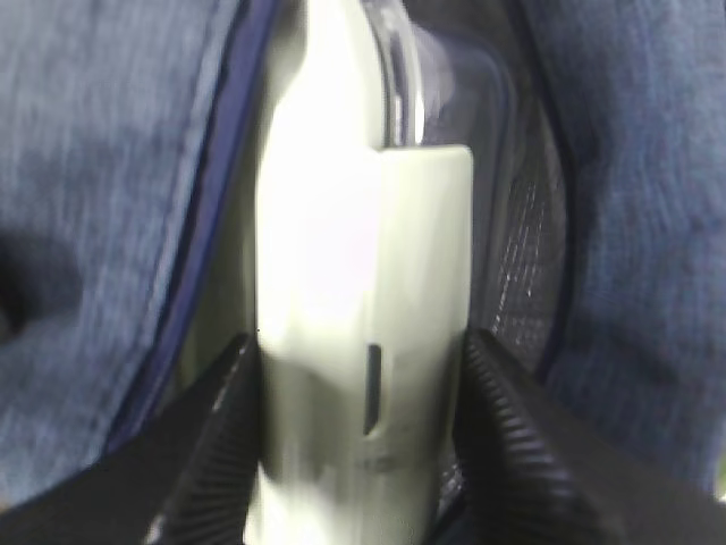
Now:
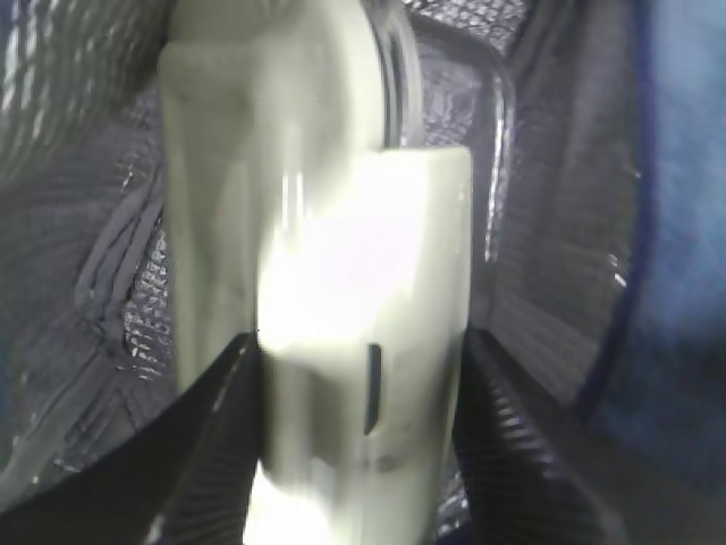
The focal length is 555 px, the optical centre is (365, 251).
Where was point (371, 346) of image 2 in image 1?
moved
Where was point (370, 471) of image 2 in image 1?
moved
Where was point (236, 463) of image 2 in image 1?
on the gripper
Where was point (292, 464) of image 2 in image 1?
moved
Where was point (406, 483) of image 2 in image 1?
moved
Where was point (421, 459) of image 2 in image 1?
moved
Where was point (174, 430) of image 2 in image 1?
on the gripper
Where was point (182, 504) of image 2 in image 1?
on the gripper
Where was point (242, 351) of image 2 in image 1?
on the gripper
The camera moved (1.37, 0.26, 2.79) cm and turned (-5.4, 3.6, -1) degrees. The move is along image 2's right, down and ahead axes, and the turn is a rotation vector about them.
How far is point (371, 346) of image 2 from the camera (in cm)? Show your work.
In image 1: it moved, so can't triangulate
Estimated depth ~ 9.5 cm
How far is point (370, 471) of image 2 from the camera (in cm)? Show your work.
In image 1: it moved, so can't triangulate
Estimated depth ~ 10.1 cm
